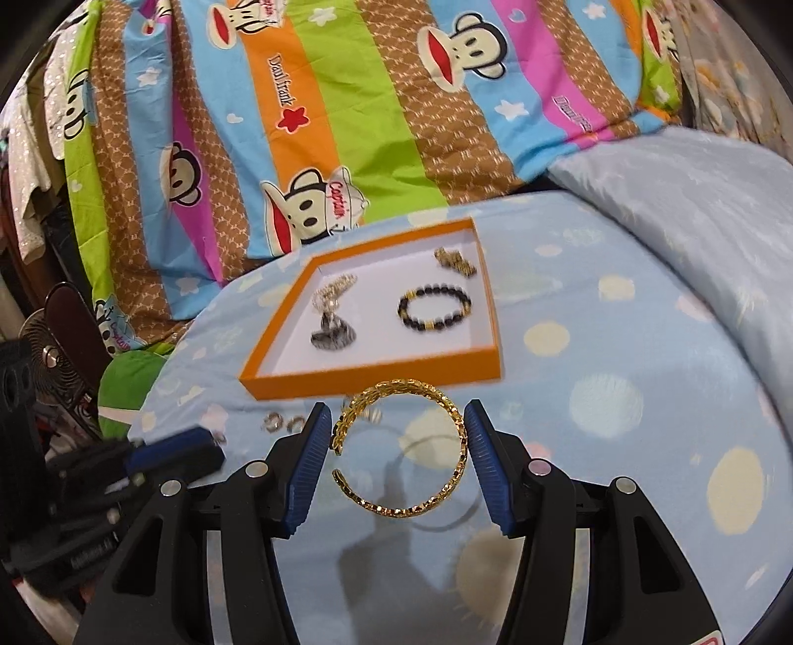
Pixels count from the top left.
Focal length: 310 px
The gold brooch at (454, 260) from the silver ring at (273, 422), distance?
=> 23.0 cm.
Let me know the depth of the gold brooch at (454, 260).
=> 30.6 cm.
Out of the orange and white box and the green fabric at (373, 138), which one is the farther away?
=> The green fabric.
